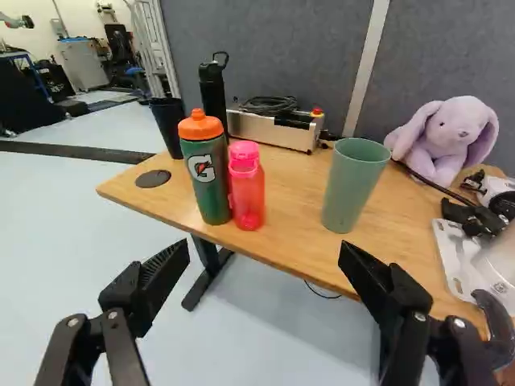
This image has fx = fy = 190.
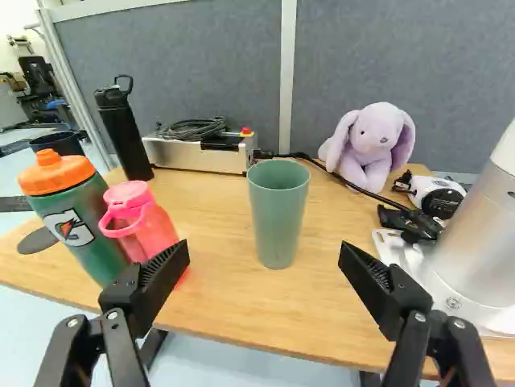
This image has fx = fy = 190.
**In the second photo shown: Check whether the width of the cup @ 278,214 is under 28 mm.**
no

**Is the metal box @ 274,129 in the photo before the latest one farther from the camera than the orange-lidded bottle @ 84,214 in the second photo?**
yes

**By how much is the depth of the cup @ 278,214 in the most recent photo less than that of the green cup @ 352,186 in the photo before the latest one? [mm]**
56 mm

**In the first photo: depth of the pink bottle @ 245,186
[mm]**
~311 mm

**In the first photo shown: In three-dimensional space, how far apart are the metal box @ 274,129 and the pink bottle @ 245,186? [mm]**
~383 mm

